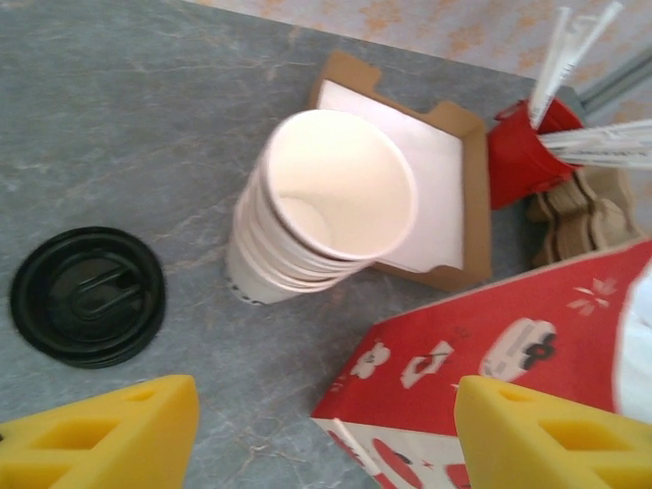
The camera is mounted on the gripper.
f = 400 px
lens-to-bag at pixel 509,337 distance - 20.1 centimetres
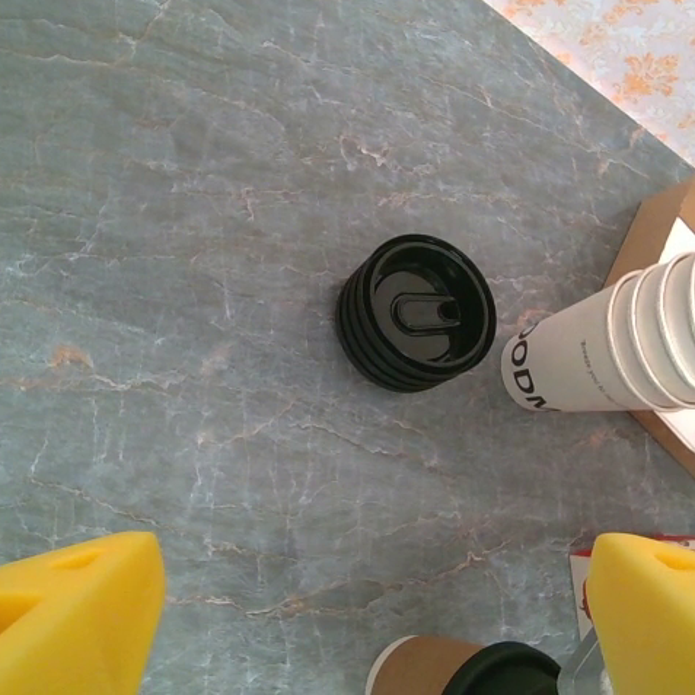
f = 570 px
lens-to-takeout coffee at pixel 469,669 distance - 25.8 centimetres
